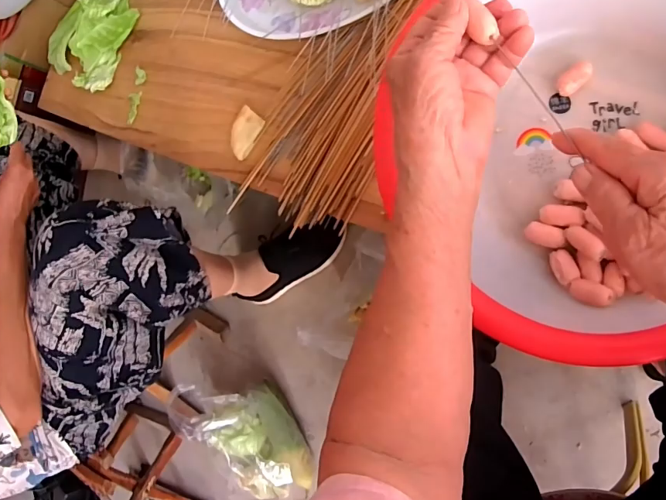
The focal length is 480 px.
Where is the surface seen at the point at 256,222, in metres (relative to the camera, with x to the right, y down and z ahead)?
(-0.161, -0.055, 0.983)

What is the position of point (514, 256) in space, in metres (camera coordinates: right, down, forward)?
(0.169, 0.008, 0.423)

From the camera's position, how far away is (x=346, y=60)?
50.6 centimetres

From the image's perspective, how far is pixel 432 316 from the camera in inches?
10.57

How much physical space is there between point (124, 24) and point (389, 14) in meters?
0.495

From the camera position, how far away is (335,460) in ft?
0.927

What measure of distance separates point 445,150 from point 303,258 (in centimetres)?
59.8

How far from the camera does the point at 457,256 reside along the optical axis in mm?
273

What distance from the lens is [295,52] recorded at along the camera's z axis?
556mm

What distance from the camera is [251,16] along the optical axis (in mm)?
578

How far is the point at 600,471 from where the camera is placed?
63.2 centimetres

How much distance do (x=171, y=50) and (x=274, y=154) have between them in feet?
0.925

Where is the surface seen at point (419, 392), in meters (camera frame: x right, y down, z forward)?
(0.047, 0.084, 0.267)

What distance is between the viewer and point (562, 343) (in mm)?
317

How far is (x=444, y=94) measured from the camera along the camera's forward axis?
10.19 inches
